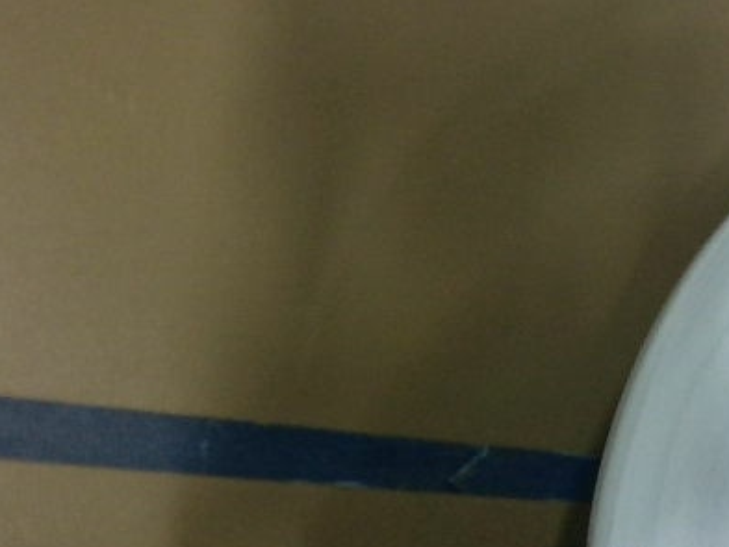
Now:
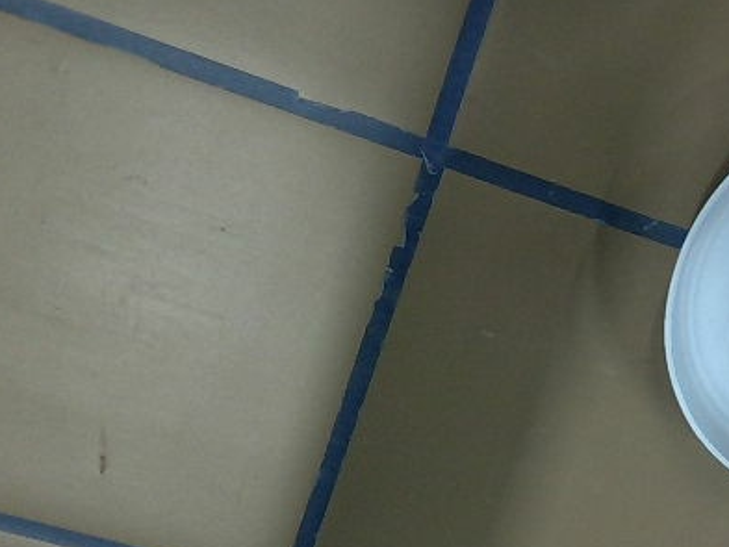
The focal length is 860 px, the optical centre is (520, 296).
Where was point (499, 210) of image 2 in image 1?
[66, 530]
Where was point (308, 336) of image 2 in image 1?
out of view
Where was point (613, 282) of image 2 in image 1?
out of view
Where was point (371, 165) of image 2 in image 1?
out of view
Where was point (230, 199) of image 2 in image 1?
out of view
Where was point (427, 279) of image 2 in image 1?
out of view
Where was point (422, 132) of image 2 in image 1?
out of view
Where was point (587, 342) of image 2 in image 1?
out of view
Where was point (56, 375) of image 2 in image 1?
out of view
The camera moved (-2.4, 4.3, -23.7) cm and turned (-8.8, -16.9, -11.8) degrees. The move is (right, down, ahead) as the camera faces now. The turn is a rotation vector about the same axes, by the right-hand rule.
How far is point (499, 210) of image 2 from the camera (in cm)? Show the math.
Same point in image 1: (66, 530)
Lens distortion: small
Without the rotation = (66, 530) rotated by (8.8, 16.9, 11.8) degrees = (339, 315)
Parallax in x = 339 - 499 = -160 px
Pixels from centre = 339 - 520 = -181 px
Depth = (focal length * move right - pixels from centre * move ahead) / parallax = (860 * (-2.4) - (-181) * (-23.7)) / (-160) = (-2064 - 4289.7) / (-160) = -6353.7 / (-160) = 39.7 cm
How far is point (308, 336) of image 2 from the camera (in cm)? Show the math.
Same point in image 1: out of view, so can't triangulate
Depth: about 40.3 cm
